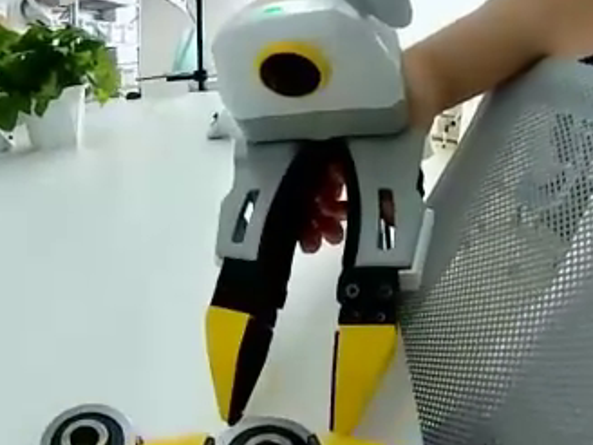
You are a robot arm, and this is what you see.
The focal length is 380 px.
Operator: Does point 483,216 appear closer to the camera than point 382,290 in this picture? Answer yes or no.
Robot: no
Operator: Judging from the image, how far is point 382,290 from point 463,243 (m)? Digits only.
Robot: 0.124
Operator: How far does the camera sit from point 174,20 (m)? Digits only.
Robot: 4.839
